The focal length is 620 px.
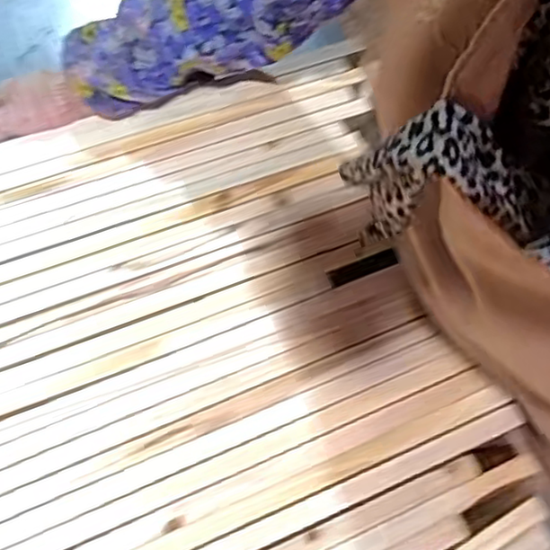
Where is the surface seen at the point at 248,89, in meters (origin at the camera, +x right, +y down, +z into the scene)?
(-0.023, -0.167, 0.542)

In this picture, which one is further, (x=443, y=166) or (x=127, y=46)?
(x=127, y=46)

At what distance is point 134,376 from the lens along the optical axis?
0.466 metres

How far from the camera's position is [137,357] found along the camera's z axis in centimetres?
47.0

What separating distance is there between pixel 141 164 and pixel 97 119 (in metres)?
0.058

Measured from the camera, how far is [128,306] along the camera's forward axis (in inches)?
18.84

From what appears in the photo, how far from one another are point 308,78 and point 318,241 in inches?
6.06

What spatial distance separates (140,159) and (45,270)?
12.4 centimetres

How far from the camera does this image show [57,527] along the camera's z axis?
0.432m

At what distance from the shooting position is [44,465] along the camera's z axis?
44.0 centimetres

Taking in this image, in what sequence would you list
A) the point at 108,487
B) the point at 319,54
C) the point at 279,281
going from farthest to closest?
the point at 319,54 > the point at 279,281 > the point at 108,487

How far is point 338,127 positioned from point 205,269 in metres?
0.175

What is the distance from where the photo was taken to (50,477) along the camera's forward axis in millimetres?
438

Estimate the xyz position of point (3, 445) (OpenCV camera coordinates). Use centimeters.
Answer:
(-19.5, 12.2, 43.8)

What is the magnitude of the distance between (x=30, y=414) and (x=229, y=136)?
0.276 metres

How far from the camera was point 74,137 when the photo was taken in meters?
0.505

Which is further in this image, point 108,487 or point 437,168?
point 108,487

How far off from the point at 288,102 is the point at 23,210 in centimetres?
25.2

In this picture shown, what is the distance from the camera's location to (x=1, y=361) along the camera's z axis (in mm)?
451

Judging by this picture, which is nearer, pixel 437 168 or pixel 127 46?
pixel 437 168

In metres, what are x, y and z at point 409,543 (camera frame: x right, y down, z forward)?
(0.083, 0.172, 0.471)

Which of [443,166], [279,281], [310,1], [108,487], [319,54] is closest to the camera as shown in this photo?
[443,166]

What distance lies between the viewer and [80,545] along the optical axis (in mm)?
431
